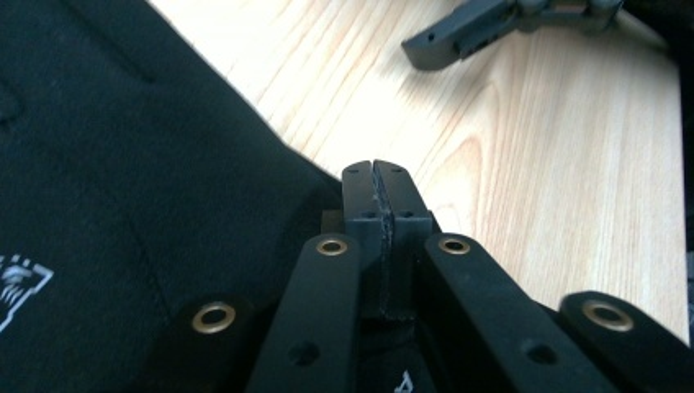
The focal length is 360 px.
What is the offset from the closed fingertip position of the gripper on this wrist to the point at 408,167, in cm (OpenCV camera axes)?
(1.4, -1.3, 2.9)

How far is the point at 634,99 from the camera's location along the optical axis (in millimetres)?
215

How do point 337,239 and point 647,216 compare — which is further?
point 647,216

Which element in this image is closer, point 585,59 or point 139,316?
point 139,316

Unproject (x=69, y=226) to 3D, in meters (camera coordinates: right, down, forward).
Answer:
(-0.067, 0.007, 0.085)

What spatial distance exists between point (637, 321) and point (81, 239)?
0.375 ft

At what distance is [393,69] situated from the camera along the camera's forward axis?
0.16 metres

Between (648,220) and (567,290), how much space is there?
0.240ft

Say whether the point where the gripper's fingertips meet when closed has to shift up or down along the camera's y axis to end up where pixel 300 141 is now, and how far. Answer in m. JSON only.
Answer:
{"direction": "up", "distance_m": 0.022}

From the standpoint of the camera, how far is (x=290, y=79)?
0.14 m

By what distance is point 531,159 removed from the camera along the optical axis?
16.4 centimetres

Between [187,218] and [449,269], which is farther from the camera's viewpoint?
[187,218]

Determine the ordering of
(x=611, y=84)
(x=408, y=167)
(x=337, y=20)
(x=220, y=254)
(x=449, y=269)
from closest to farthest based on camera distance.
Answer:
(x=449, y=269)
(x=220, y=254)
(x=408, y=167)
(x=337, y=20)
(x=611, y=84)

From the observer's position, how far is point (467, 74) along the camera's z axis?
0.576ft

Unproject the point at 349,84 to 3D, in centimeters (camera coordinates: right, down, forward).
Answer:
(0.1, -4.7, 14.9)

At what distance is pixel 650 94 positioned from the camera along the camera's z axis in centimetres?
22.3

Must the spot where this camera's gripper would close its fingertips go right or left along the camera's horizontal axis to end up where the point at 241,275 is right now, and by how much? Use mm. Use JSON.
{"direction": "left", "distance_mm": 38}

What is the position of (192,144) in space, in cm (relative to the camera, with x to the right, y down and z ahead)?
(-4.5, -1.5, 10.3)

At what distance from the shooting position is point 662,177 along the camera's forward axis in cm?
19.0

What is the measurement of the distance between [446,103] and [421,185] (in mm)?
48

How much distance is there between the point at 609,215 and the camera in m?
0.17

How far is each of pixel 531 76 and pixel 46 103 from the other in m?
0.21

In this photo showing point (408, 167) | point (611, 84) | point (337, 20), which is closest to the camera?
point (408, 167)

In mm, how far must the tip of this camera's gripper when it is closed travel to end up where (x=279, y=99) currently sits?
58

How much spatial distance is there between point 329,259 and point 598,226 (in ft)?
0.48

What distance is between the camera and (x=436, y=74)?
0.554ft

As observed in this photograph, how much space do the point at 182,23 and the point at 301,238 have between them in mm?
100
